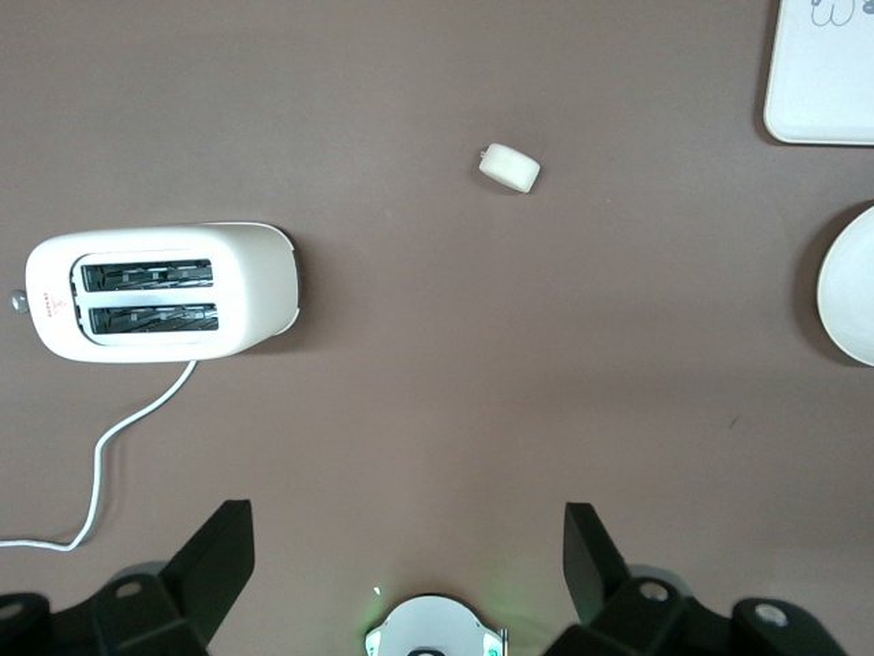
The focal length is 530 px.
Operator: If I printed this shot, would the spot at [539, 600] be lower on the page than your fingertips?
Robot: Yes
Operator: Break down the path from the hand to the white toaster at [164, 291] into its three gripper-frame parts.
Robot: Left by 25.8 cm, up by 7.2 cm, forward by 35.2 cm
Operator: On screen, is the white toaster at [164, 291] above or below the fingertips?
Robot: Above
